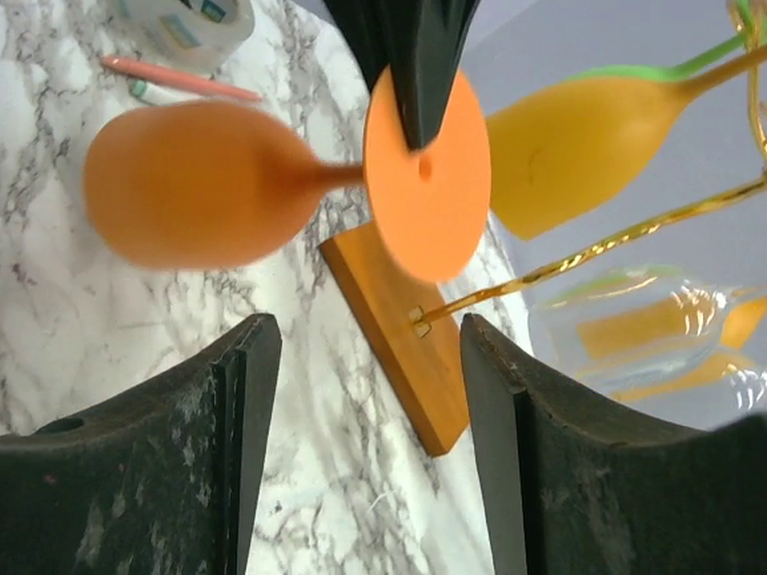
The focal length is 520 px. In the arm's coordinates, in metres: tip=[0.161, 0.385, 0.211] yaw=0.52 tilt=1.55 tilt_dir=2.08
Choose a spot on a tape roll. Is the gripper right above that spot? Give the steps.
Tape roll: pixel (199, 36)
Going straight down, the gripper lands at: (80, 471)
Offset right in the image ≈ -0.041 m (measured in the arm's xy plane; from this camera angle, the point appears right of the landing spot)
Offset up in the image ≈ 0.306 m
Image right, in the arm's axes = (cos(yaw), sin(yaw)) = (cos(0.52), sin(0.52)) = (0.868, 0.497)
Image up, in the arm's axes = (-sin(yaw), cos(yaw)) = (-0.497, 0.868)
Move = offset right × image right + offset up × image up = -0.041 × (0.868, 0.497) + 0.306 × (-0.497, 0.868) = (-0.188, 0.245) m
Target = tip + move = (0.161, 0.385) + (-0.188, 0.245) = (-0.027, 0.630) m
Distance to move = √((-0.188)² + 0.245²) = 0.309 m
Lined up (within 0.02 m)? 0.309 ≥ 0.02, so no
